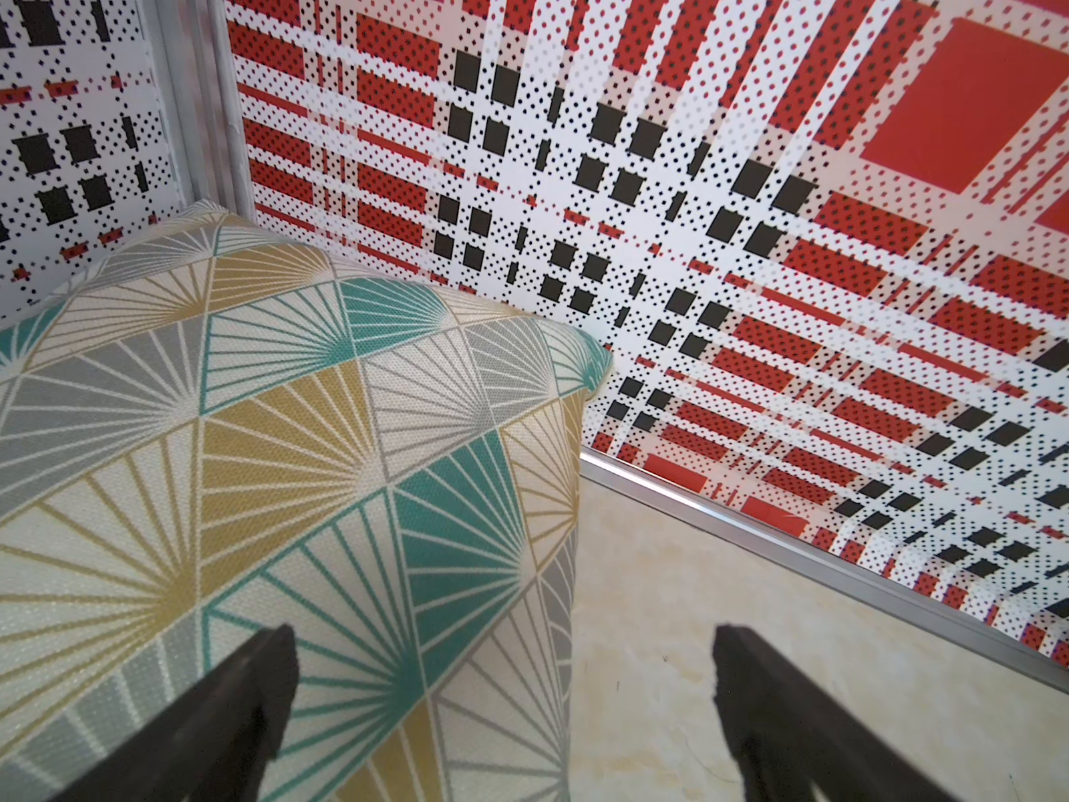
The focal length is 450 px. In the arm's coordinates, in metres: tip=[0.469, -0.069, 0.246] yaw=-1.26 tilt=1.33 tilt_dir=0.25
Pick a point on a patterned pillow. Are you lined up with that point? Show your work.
Patterned pillow: pixel (264, 436)
Where the gripper would land if lowered straight down: (434, 758)
Offset right in the picture ≈ -0.087 m
Offset up in the picture ≈ 0.094 m
Picture right, in the arm's axes = (cos(yaw), sin(yaw)) = (cos(-1.26), sin(-1.26)) = (0.306, -0.952)
Picture up, in the arm's axes = (-sin(yaw), cos(yaw)) = (0.952, 0.306)
Move = offset right × picture right + offset up × picture up = -0.087 × (0.306, -0.952) + 0.094 × (0.952, 0.306) = (0.063, 0.112) m
Goal = tip + move = (0.469, -0.069) + (0.063, 0.112) = (0.532, 0.043) m
Distance to move = √(0.063² + 0.112²) = 0.129 m
Lined up (within 0.02 m)? 0.129 ≥ 0.02, so no
